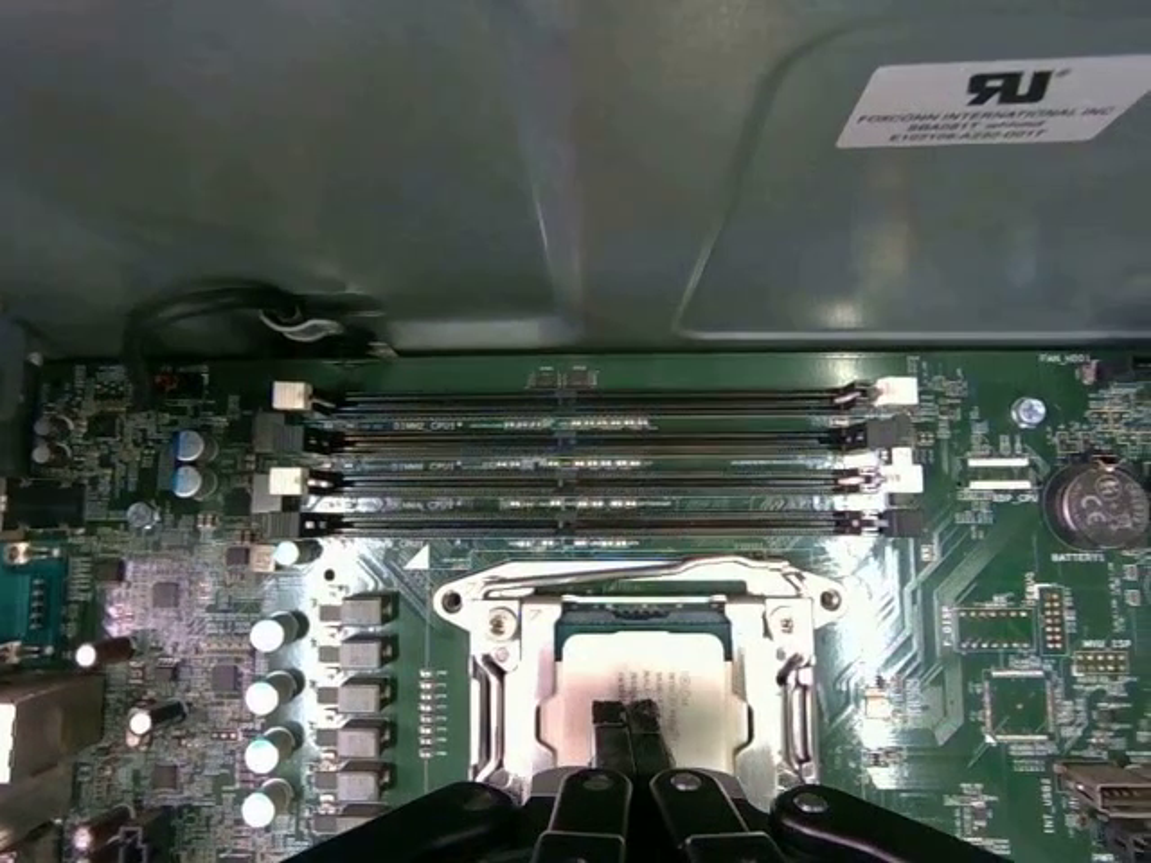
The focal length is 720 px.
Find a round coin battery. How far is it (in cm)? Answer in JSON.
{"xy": [1094, 504], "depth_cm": 17.2}
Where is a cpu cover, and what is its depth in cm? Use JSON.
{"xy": [508, 711], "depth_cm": 17.1}
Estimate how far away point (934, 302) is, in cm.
15.2
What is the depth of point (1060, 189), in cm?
9.8
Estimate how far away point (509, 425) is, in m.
0.183
